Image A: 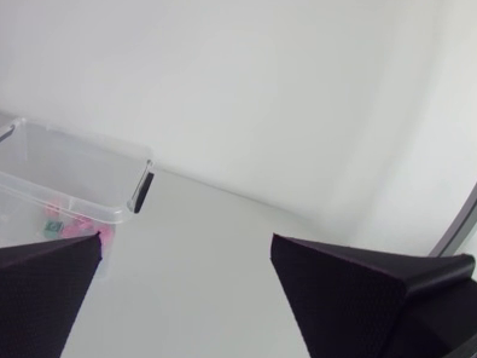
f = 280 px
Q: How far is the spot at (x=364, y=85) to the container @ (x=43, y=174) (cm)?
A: 75 cm
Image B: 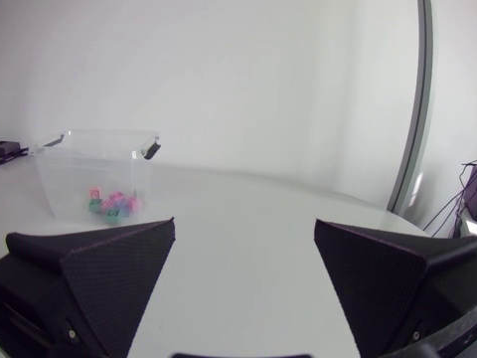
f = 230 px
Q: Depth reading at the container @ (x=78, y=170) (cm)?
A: 35 cm
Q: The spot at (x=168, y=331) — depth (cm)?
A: 24 cm
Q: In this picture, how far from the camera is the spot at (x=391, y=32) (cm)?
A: 59 cm
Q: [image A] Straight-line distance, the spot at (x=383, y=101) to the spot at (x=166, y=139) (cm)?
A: 58 cm
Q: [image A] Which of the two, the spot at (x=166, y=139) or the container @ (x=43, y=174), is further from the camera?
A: the spot at (x=166, y=139)
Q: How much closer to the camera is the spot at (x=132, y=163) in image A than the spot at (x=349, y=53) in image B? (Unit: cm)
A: 19 cm
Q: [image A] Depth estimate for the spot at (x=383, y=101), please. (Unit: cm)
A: 62 cm
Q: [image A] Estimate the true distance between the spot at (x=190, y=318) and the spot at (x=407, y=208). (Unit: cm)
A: 73 cm
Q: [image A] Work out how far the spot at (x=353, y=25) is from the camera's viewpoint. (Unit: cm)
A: 54 cm
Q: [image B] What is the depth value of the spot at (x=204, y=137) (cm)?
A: 77 cm
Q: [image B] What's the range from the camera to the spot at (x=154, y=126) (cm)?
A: 76 cm
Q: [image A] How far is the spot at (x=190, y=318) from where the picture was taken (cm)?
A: 40 cm
